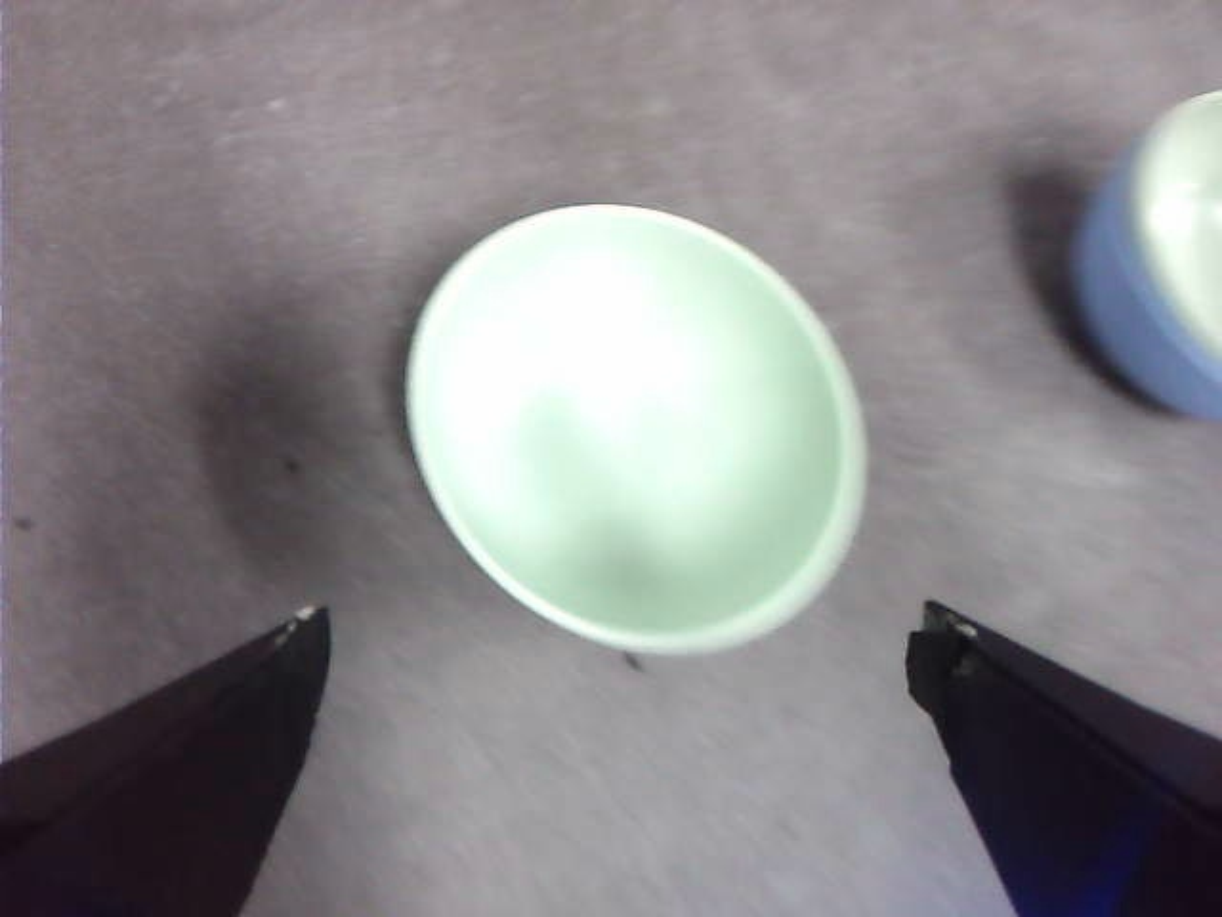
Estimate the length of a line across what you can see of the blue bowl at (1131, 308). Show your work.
Actual size ≈ 11.0 cm
Opposite edges: (1145, 132), (1145, 396)
Size in the image = 396 − 132 = 264 px
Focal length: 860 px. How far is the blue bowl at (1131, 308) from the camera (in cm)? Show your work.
Depth = focal length × actual size ÷ size in the image = 860 × 11.0 ÷ 264 = 35.8 cm
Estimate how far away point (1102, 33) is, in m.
0.48
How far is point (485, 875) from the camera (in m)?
0.25
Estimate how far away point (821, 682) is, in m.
0.30
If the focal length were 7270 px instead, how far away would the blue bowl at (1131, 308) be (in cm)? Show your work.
Depth = focal length × actual size ÷ size in the image = 7270 × 11.0 ÷ 264 = 302.9 cm
